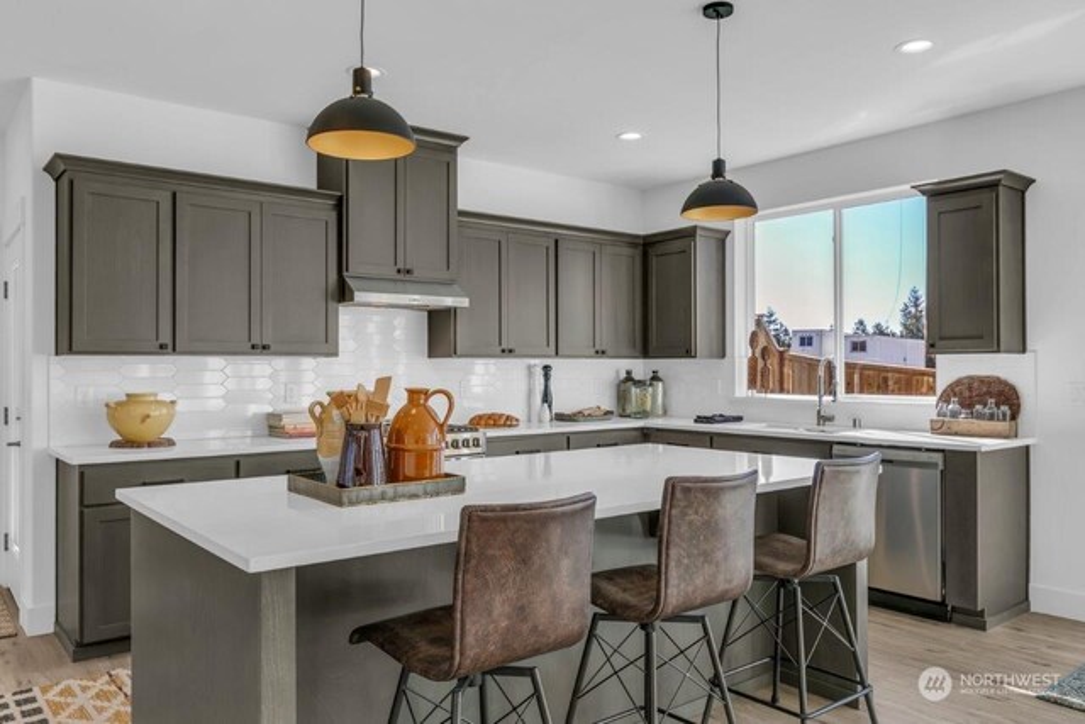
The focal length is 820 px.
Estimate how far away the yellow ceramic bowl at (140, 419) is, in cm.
402.3
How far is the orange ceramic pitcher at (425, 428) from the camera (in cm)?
248.8
